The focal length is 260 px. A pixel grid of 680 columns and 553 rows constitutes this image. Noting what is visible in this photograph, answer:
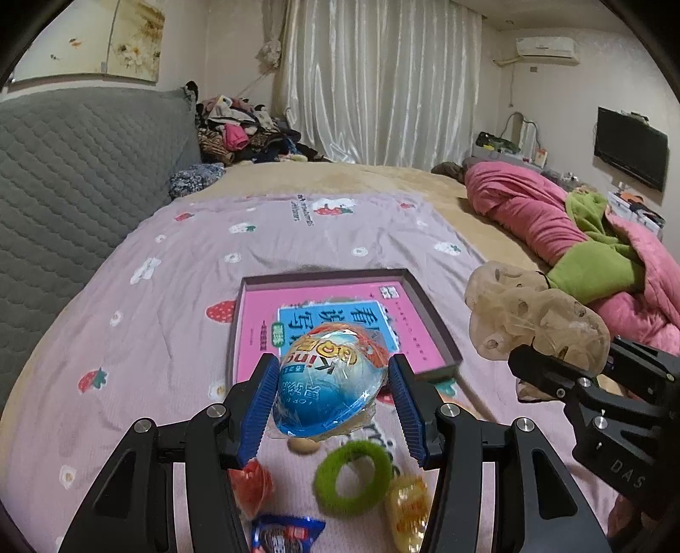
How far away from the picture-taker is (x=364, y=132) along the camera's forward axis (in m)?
2.218

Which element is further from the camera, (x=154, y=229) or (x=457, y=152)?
(x=457, y=152)

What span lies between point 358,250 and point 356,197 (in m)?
0.398

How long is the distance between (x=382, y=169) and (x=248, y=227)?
1077 millimetres

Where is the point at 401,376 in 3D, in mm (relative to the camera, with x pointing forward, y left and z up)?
(102, -27, -35)

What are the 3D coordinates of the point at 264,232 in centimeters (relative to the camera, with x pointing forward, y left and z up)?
(61.6, 17.3, 14.3)

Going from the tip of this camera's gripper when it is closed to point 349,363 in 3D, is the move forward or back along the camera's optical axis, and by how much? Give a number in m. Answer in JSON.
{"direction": "back", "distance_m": 0.019}

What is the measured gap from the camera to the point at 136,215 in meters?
0.718

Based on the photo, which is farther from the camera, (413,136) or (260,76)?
(413,136)

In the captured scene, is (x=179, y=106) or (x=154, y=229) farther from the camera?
(x=179, y=106)

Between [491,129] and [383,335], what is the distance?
346.0 centimetres

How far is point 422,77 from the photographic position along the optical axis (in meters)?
1.946

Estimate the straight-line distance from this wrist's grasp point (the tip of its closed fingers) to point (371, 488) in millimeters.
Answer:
163

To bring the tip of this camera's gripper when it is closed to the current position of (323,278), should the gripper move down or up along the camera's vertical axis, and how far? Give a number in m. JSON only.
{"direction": "up", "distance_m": 0.058}

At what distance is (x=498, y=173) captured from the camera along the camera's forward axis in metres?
0.759

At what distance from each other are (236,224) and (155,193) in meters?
0.573

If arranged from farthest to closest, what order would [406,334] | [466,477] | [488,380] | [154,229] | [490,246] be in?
[490,246], [154,229], [406,334], [488,380], [466,477]

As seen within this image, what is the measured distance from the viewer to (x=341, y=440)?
25.9 cm

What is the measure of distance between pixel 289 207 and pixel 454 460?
79.1 cm

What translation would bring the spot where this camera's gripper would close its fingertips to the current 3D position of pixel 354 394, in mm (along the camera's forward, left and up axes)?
(-25, -8, -9)

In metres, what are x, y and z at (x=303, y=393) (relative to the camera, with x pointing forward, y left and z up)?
(0.103, 0.014, -0.042)

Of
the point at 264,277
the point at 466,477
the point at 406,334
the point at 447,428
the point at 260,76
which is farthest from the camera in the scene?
the point at 260,76

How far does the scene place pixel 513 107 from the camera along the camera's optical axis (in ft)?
6.877

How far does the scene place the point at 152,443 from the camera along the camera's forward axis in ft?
0.178

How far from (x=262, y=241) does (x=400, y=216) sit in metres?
0.417

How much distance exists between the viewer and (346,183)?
42.63 inches

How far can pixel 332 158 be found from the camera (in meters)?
2.188
